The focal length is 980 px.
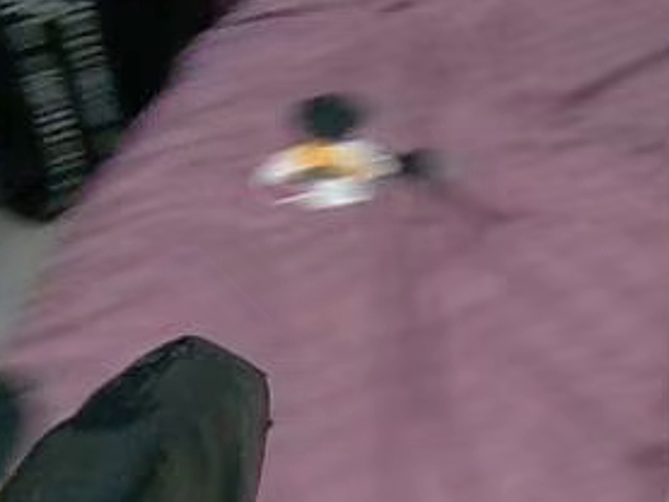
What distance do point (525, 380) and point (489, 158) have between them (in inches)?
7.79

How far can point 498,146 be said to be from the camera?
68.2 cm

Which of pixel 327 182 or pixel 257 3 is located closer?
pixel 327 182

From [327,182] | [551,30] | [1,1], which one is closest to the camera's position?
[327,182]

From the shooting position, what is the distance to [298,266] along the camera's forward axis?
0.628m

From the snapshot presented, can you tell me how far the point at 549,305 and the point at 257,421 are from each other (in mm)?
486

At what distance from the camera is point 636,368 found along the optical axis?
527 millimetres

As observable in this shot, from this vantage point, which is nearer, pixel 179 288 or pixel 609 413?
pixel 609 413

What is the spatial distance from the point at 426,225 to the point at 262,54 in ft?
0.855

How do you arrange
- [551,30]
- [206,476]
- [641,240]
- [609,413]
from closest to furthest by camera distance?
[206,476] → [609,413] → [641,240] → [551,30]

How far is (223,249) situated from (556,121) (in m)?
0.255

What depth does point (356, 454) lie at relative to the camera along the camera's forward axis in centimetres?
50.3

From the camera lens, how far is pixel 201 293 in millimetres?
613

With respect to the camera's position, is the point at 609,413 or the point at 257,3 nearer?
the point at 609,413

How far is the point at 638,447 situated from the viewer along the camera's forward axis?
0.476 m

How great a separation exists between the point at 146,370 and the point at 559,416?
43.8 centimetres

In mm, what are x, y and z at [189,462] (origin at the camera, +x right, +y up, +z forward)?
(-11, -17, 81)

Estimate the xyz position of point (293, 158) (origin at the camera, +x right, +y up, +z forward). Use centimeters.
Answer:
(-2.7, 6.4, 72.0)

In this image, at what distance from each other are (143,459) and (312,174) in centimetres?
63.2

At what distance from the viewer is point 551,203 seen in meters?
0.632

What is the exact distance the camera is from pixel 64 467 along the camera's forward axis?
0.243 feet

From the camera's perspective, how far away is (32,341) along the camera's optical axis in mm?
601

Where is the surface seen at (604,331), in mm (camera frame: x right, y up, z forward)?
(155, -46, 548)
